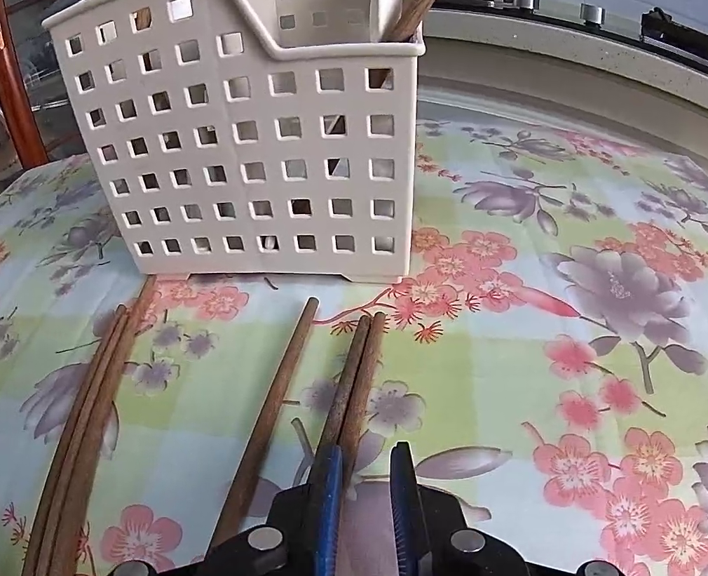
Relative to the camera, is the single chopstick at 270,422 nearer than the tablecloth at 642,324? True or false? true
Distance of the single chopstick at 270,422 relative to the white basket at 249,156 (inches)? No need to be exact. Approximately 4 inches.
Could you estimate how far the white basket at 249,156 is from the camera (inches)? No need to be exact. I'd estimate 6 inches.
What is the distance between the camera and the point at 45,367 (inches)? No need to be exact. 7 inches.
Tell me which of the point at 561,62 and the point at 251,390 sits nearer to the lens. The point at 251,390, by the look of it.
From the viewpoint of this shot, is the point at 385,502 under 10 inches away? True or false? true
